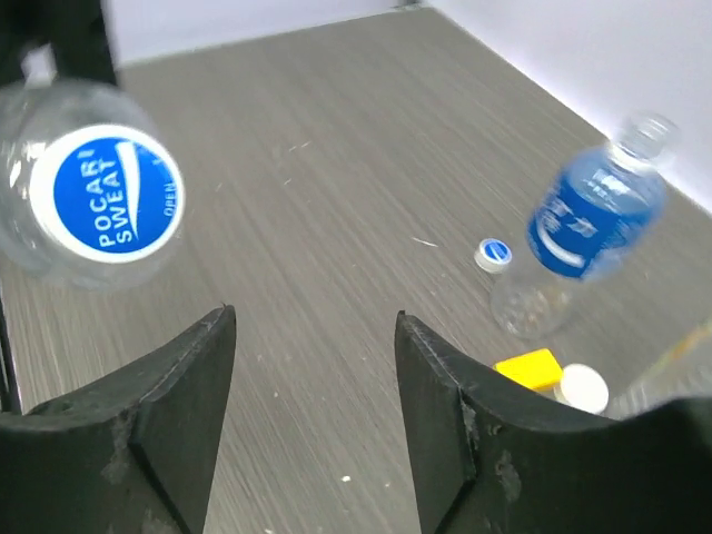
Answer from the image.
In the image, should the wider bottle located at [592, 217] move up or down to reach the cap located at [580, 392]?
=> down
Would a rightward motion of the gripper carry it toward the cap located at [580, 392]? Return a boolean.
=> true
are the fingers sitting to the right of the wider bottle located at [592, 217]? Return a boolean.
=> false
